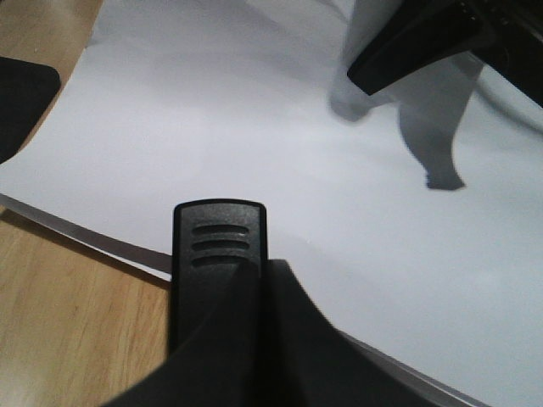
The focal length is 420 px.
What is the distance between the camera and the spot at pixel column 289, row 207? 9.9 in, roughly.
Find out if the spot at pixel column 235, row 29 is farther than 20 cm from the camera Yes.
